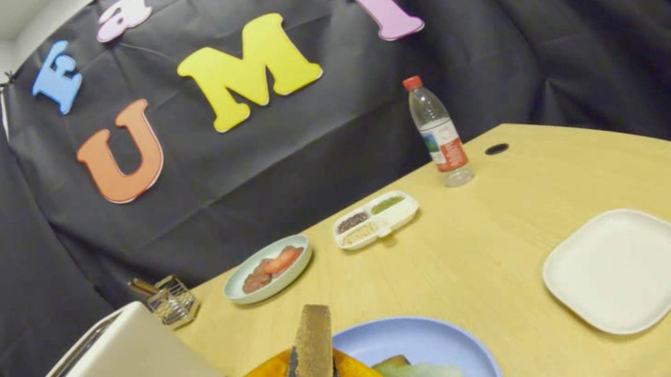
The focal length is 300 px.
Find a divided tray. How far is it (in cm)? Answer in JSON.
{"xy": [404, 206], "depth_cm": 55.9}
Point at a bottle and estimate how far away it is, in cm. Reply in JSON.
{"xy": [436, 127], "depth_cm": 47.0}
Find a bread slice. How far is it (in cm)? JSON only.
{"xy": [313, 355], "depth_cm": 11.8}
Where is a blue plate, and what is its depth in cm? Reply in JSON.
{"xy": [464, 347], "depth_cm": 19.7}
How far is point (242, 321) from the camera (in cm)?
48.0
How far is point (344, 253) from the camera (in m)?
0.544
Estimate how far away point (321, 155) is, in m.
0.816
